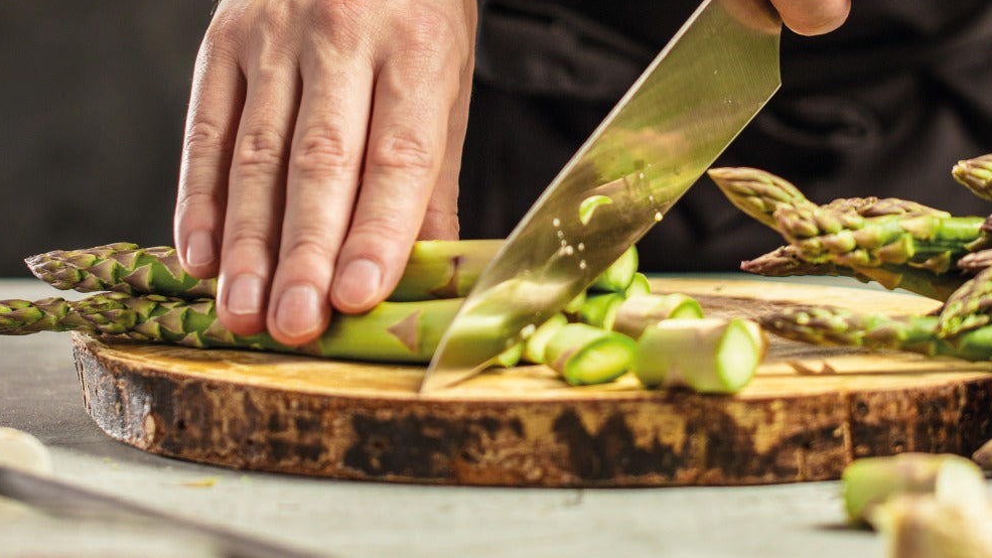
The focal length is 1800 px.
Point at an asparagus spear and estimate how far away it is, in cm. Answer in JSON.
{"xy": [204, 326], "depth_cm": 52.2}
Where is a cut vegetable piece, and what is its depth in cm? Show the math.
Pixel: (909, 479)
Edges: (843, 486), (983, 474)
Apparent size = √((983 − 843)² + (486 − 474)²) = 141 px
Real size ≈ 3.2 cm
Depth = focal length × real size ÷ apparent size = 1800 × 3.2 ÷ 141 = 40.9 cm
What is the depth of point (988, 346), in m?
0.486
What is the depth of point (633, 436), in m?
0.454
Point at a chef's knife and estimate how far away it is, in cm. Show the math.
Pixel: (625, 175)
Edges: (421, 391), (770, 6)
Apparent size = √((770 − 421)² + (391 − 6)²) = 520 px
Real size ≈ 15.1 cm
Depth = focal length × real size ÷ apparent size = 1800 × 15.1 ÷ 520 = 52.3 cm
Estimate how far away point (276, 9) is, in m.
0.582
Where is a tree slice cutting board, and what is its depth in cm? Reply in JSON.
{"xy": [551, 416], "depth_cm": 45.2}
